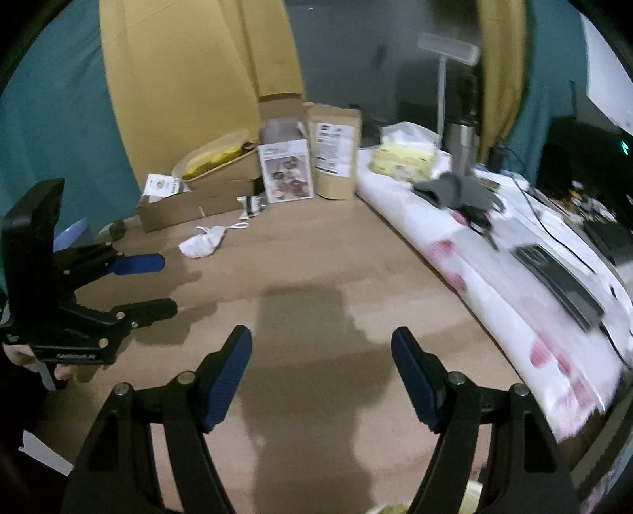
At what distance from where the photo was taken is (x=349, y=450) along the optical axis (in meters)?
0.152

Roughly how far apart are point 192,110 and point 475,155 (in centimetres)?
67.2

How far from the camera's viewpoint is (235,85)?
362 millimetres

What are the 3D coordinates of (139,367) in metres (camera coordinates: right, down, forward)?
(-0.211, 0.121, 0.206)

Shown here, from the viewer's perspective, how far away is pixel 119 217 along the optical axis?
50.2cm

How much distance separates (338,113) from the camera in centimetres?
37.8

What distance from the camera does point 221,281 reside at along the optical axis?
312 mm

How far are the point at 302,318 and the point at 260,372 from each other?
0.076 meters

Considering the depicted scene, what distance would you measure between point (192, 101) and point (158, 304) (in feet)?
1.457

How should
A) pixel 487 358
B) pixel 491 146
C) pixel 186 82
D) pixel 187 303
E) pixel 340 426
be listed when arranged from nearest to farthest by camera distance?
pixel 340 426, pixel 487 358, pixel 187 303, pixel 186 82, pixel 491 146

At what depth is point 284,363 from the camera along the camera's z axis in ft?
0.719

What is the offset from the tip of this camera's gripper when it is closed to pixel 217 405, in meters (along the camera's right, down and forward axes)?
(-0.037, 0.012, -0.061)

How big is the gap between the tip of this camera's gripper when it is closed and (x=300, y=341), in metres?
0.118

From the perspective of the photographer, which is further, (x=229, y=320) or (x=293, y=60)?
(x=293, y=60)

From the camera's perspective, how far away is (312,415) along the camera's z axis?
179 mm

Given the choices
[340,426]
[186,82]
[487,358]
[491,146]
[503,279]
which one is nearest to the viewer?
[340,426]

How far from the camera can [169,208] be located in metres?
0.411

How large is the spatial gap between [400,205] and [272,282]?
0.736 feet

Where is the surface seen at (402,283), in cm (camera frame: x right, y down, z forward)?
(10.3, 2.5, 28.8)

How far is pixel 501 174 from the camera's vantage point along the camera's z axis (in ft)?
1.621

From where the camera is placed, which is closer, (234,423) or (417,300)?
(234,423)

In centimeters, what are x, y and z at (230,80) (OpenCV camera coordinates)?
(-17.6, -36.2, 35.1)

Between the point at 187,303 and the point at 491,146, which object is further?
the point at 491,146

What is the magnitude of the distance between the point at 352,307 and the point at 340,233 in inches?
5.90

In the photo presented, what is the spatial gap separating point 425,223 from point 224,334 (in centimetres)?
29.2

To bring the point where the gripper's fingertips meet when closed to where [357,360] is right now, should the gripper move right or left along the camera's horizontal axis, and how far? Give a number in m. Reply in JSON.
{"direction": "right", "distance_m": 0.035}

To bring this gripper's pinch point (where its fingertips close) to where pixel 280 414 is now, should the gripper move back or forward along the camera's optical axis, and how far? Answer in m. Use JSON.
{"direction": "forward", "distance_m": 0.051}
